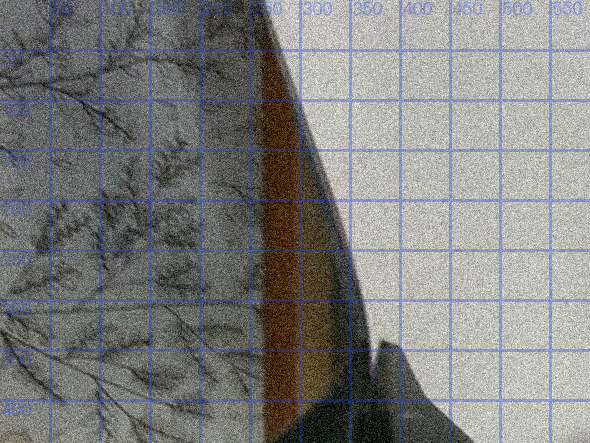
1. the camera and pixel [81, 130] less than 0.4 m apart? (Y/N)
Y.
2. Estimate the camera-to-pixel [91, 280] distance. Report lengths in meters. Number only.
0.199
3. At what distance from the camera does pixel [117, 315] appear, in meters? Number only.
0.203
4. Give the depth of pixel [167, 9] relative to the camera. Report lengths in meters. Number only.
0.215
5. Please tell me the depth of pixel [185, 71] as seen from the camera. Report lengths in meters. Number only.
0.218
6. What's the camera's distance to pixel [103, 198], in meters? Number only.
0.202
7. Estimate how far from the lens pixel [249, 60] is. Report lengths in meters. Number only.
0.231
